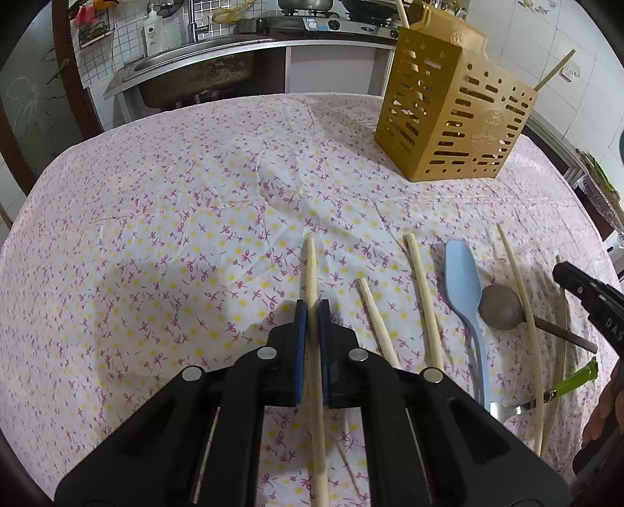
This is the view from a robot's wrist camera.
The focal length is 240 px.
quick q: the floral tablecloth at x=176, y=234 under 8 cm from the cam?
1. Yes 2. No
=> 2.
